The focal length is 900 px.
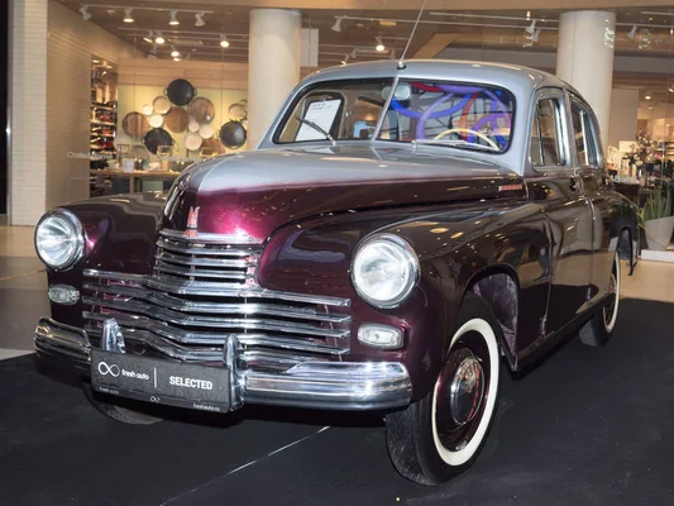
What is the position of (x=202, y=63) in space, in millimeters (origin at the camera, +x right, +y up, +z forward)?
(-2067, 2915, 13820)

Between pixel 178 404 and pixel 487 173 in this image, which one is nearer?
pixel 178 404

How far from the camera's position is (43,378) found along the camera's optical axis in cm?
480

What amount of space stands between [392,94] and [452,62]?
0.37 meters

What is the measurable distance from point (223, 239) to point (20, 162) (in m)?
10.7

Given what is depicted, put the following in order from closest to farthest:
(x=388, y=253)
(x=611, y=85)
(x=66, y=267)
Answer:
(x=388, y=253) < (x=66, y=267) < (x=611, y=85)

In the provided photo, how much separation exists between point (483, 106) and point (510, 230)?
0.99m

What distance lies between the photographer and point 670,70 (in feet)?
39.1

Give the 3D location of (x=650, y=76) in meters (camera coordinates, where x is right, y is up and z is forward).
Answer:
(4.12, 2.32, 11.83)

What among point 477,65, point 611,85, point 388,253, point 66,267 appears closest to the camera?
point 388,253

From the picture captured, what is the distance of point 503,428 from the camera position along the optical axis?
13.7 ft

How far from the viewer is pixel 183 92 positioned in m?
13.7

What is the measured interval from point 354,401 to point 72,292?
4.35ft

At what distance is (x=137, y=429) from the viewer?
405 cm

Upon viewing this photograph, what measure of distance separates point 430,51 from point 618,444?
10.4 m

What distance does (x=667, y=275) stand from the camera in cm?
987

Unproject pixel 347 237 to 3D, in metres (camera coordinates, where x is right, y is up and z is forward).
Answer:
(0.04, 0.06, 3.16)

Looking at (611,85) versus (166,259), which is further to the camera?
(611,85)

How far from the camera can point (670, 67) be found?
11.9m

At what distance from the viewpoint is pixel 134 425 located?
410 centimetres

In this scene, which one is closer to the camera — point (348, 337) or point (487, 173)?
point (348, 337)

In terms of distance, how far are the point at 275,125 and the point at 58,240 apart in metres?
1.59

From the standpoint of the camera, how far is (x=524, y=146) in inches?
168
